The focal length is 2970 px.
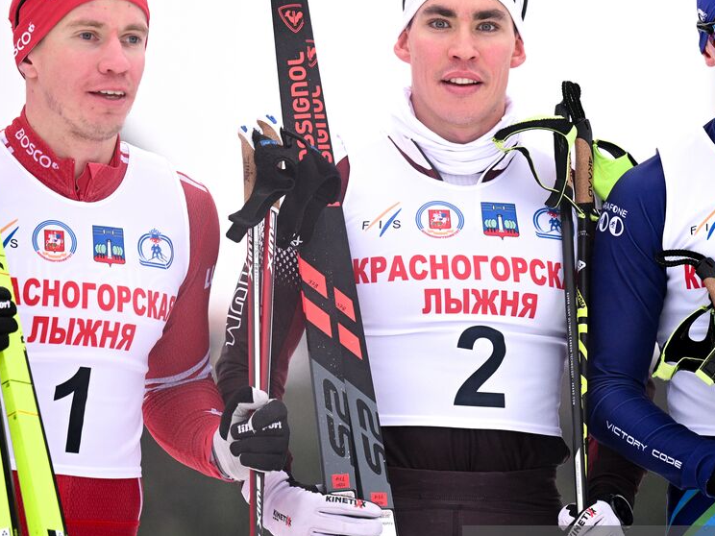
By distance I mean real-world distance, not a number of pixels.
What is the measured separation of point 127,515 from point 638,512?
22906mm

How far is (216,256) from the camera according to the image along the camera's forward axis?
23.7 feet

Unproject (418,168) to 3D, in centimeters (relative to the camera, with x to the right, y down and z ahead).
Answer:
(15, -24, 712)

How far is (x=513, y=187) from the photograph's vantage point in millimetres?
7142

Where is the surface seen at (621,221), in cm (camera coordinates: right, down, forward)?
(60, -11, 675)

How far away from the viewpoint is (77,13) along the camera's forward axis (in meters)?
6.78

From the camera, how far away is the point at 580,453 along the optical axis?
6661 mm

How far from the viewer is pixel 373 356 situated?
22.6 ft

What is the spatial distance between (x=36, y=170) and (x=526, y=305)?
46.1 inches

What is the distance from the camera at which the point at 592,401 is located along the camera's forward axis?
664 centimetres

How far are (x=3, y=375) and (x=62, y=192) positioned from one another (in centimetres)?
76

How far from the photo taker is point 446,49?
7.08 m

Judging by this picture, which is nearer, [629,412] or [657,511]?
[629,412]

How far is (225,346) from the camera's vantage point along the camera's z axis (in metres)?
7.08

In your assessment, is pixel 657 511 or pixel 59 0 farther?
pixel 657 511

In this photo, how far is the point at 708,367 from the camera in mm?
6339

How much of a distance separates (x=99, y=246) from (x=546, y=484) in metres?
1.17

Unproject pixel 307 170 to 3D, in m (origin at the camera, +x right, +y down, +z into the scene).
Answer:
(-0.12, -0.22, 6.81)

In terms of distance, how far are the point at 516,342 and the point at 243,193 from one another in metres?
0.74

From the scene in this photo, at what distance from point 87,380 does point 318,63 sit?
1.17m
